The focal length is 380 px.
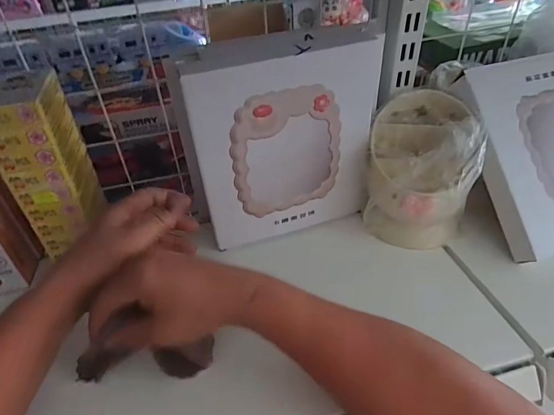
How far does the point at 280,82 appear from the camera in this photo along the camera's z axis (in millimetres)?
344

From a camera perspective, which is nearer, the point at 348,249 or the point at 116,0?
the point at 348,249

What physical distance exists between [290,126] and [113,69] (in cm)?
30.7

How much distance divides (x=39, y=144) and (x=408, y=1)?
377mm

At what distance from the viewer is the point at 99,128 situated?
0.482 m

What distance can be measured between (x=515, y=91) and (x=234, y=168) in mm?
315

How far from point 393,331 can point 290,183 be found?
19.5 cm

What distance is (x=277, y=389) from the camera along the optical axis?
45.8cm

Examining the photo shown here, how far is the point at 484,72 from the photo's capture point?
44.4cm

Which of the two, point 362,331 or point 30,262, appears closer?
point 362,331

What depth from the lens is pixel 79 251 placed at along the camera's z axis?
0.991 ft

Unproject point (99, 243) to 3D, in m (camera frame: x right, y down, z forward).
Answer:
(-0.143, 0.029, 0.308)

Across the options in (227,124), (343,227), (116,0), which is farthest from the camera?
(116,0)

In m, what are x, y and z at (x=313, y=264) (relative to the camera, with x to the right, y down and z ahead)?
(0.044, 0.069, 0.463)

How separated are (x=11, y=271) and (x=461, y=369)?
1.411ft

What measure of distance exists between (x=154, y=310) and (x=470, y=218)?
0.346 m

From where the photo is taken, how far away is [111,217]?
0.324 meters

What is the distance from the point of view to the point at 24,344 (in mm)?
267

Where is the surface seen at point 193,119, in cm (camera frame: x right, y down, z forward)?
(-7.5, -7.8, 34.1)

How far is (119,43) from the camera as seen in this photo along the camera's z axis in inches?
20.40

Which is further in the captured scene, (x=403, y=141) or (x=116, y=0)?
(x=116, y=0)

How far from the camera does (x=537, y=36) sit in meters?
0.455

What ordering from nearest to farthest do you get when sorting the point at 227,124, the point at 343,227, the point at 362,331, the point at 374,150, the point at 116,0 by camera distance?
1. the point at 362,331
2. the point at 227,124
3. the point at 374,150
4. the point at 343,227
5. the point at 116,0
